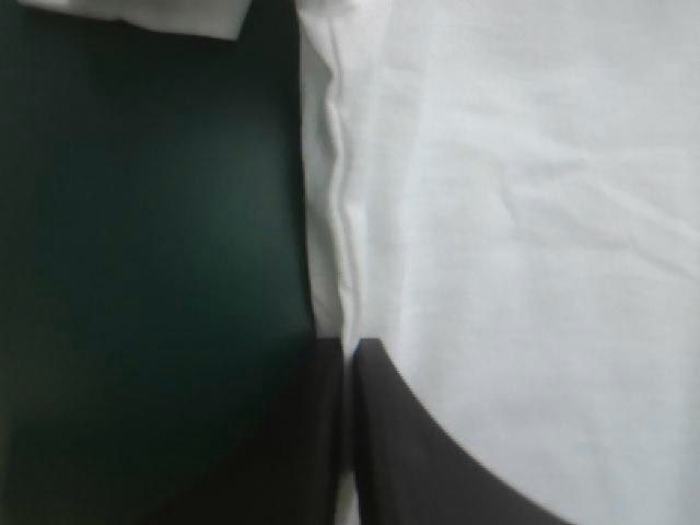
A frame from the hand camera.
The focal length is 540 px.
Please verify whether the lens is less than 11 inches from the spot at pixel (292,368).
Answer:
yes
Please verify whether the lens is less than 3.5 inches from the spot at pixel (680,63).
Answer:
no
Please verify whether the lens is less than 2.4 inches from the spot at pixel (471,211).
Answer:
no
